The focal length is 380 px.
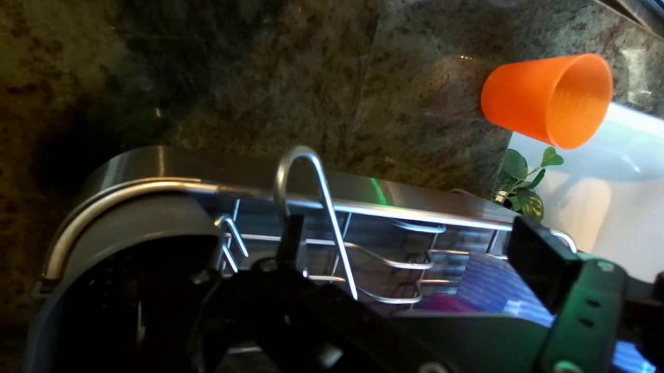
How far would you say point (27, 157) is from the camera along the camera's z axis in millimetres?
235

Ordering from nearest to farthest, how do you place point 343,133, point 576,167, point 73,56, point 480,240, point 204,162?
point 204,162
point 73,56
point 343,133
point 480,240
point 576,167

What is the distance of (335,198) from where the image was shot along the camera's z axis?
19.6cm

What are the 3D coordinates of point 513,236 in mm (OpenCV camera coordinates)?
(74, 20, 158)

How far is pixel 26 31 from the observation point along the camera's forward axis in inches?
8.54

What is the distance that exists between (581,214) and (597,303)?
3.042 ft

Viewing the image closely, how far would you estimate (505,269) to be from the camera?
336 mm

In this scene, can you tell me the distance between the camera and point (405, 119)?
1.118 ft

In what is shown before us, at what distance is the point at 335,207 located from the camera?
19.2 cm

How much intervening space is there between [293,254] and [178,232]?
4.1 cm

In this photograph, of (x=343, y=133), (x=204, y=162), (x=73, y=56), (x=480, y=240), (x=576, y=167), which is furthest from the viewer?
(x=576, y=167)

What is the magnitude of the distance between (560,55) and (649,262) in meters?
0.843

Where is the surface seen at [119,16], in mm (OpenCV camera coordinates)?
(-132, -105, 233)

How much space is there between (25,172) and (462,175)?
1.173ft

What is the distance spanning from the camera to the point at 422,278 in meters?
0.337

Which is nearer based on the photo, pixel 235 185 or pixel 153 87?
pixel 235 185

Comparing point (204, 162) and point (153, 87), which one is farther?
point (153, 87)

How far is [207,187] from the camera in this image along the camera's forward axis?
165mm

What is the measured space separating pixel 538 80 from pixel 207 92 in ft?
0.832

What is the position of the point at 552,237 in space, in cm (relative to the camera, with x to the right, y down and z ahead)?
(7.7, 1.8, 13.4)

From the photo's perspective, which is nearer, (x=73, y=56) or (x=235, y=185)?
(x=235, y=185)

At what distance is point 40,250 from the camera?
25.3cm

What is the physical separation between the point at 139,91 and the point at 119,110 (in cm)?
1.7
